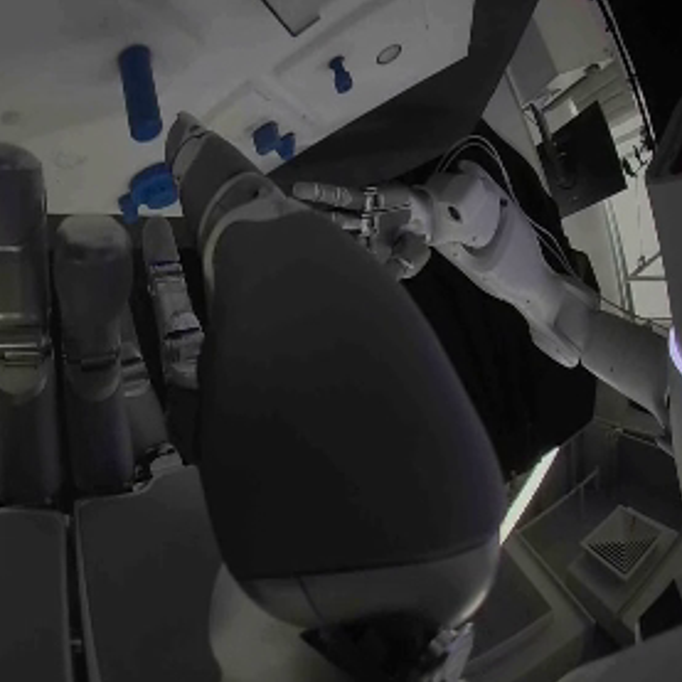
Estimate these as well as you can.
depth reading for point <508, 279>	49.1 centimetres
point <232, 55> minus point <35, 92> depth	6.5 centimetres
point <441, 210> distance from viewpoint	42.5 centimetres
